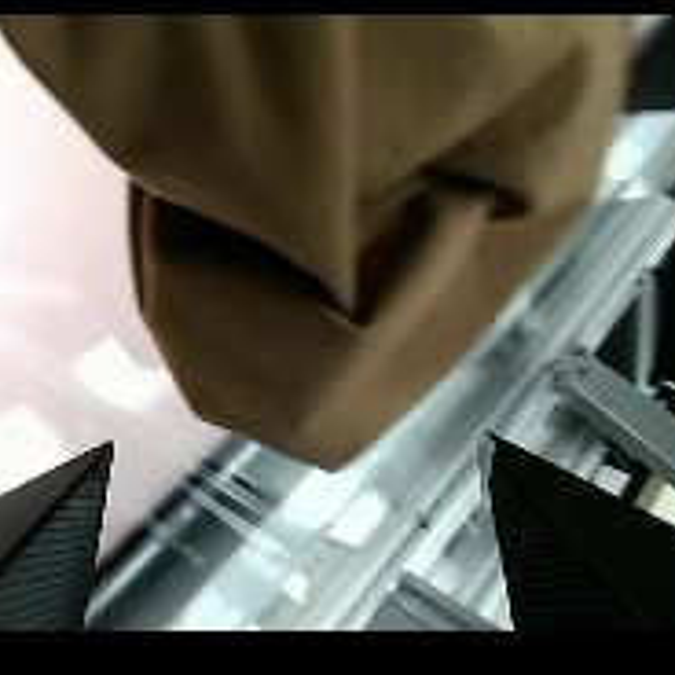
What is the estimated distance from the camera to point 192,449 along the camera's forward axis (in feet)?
1.111

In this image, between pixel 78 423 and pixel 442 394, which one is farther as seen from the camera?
pixel 442 394

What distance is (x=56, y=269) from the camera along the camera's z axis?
0.827 feet

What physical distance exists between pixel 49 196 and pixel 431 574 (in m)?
0.328

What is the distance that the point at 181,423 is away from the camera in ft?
1.071

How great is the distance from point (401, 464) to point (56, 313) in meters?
0.236

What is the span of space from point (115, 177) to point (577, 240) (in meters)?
0.359

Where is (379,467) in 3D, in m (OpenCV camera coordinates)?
(0.021, 0.064, 0.434)

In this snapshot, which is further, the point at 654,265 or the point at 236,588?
the point at 654,265

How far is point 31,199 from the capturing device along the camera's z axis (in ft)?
0.775

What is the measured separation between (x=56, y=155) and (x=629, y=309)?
1.507 feet

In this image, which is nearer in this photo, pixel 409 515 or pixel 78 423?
pixel 78 423

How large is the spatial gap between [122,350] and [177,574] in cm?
10.9

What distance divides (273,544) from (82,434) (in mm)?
127

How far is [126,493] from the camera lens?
31.8 cm

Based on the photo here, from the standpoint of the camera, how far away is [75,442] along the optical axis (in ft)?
0.936

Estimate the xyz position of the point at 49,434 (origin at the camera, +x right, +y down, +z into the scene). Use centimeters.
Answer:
(-9.1, 3.1, 27.4)

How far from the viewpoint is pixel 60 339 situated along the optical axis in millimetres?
263

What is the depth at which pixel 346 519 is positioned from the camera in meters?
0.424

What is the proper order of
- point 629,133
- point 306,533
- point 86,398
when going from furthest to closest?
point 629,133 > point 306,533 > point 86,398

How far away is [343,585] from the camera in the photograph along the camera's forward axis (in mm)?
441

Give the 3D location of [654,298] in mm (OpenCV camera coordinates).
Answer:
(223, -27, 632)

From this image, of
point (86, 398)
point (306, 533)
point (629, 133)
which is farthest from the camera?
point (629, 133)
